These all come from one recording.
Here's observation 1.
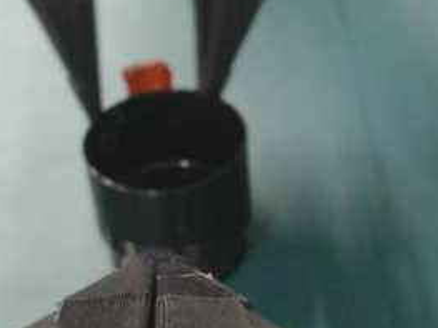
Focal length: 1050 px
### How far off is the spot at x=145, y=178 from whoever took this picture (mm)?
499

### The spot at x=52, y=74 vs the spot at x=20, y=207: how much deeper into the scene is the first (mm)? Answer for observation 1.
91

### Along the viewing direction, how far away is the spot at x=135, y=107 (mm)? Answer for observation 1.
479

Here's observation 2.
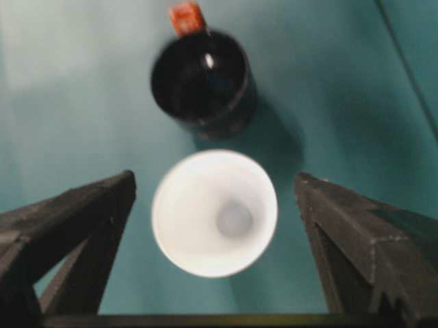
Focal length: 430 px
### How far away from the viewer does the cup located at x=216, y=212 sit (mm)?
331

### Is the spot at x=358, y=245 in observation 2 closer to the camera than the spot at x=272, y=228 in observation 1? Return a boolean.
True

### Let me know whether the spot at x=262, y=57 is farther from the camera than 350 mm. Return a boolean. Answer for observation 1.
True

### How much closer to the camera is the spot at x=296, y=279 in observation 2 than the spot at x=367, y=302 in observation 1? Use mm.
137

